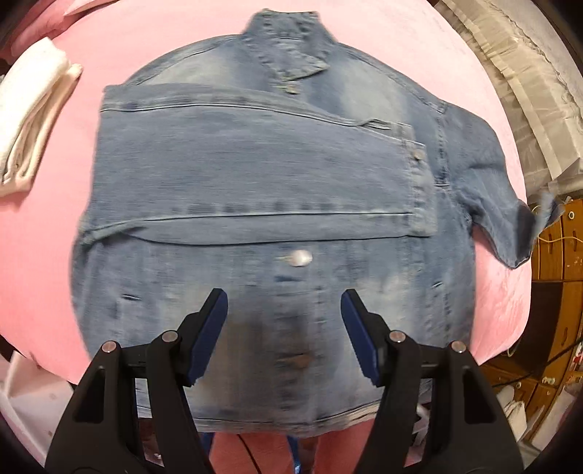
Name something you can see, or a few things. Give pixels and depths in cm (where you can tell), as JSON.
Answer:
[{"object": "blue denim jacket", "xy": [277, 204], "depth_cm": 23.7}, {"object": "pink blanket", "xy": [44, 241]}]

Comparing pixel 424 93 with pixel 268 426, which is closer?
pixel 268 426

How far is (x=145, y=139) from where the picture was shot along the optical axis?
0.216 m

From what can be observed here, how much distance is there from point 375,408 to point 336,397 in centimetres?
7.9

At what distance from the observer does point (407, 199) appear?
266mm

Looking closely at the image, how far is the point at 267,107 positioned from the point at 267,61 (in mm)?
99

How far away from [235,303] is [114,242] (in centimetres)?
16.3

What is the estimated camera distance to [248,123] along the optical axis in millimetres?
239

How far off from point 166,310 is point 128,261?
7.1cm

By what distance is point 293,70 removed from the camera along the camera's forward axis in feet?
0.854

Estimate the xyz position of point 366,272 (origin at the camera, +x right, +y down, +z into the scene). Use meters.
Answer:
(0.094, 0.036, 0.251)

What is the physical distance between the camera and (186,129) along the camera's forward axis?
224 mm

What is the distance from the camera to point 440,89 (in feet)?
1.102

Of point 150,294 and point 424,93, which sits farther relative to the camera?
point 424,93

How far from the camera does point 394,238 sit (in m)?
0.262

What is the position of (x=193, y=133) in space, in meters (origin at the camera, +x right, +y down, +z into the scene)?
(-0.109, -0.126, 0.226)

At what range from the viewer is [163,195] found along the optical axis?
21.6cm
